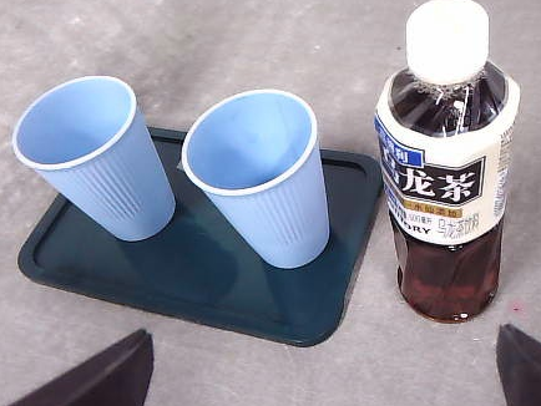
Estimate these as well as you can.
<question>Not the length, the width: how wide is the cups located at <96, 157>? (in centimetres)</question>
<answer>7.9</answer>
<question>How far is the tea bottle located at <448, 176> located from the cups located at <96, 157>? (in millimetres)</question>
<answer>226</answer>
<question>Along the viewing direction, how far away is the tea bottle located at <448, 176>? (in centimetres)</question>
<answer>23.8</answer>
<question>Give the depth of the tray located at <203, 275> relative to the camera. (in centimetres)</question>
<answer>41.0</answer>
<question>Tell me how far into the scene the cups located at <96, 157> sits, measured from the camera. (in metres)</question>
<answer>0.352</answer>
